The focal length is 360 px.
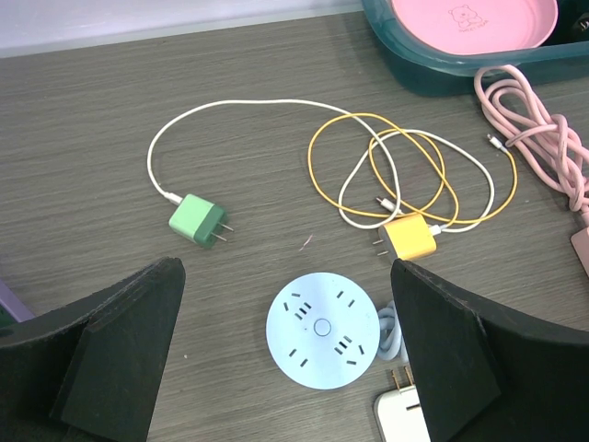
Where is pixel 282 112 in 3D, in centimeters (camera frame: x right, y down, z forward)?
(-1.5, -13.5, 44.3)

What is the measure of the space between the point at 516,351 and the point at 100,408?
9.2cm

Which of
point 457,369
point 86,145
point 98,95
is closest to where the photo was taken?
point 457,369

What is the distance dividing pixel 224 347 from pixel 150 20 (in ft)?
1.471

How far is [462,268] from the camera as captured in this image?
373 millimetres

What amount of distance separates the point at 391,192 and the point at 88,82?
400mm

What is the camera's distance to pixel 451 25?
454 millimetres

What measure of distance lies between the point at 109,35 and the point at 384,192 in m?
0.429

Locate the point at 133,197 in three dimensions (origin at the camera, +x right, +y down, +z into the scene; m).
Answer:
(-0.177, -0.028, 0.394)

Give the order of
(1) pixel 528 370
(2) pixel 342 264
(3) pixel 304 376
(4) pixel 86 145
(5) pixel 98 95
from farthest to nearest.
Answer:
(5) pixel 98 95, (4) pixel 86 145, (2) pixel 342 264, (3) pixel 304 376, (1) pixel 528 370

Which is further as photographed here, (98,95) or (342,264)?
(98,95)

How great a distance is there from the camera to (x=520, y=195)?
40.6cm

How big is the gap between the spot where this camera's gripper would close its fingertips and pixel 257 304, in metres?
0.216

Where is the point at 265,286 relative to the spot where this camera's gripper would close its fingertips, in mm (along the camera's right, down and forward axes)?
(-26, 45, 211)

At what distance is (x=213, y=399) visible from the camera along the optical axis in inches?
12.63

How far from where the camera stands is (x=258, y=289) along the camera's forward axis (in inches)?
14.15

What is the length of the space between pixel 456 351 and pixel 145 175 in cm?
38.6

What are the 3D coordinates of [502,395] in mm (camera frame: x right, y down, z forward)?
(43, 35, 73)

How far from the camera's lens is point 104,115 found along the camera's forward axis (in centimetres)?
43.5

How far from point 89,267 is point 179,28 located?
346 millimetres

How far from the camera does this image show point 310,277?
334 mm

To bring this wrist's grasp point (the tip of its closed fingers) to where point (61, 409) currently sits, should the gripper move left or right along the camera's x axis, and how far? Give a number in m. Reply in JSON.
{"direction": "left", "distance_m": 0.042}

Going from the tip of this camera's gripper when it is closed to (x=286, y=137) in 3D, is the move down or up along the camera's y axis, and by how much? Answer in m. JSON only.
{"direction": "up", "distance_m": 0.119}

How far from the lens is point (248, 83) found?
459mm

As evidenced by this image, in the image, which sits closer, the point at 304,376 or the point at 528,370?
the point at 528,370

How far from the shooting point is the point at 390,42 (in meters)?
0.398

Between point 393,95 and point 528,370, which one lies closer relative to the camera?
point 528,370
